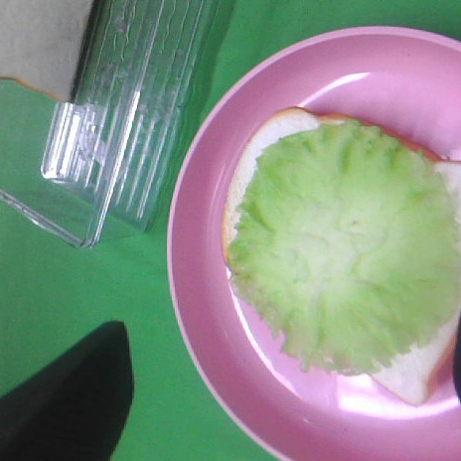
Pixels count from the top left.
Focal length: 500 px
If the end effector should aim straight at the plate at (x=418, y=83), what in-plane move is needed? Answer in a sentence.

Relative to where the gripper currently aims, the plate lies 64 mm to the right and 49 mm up.

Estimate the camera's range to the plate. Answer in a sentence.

The depth of the plate is 226 mm.

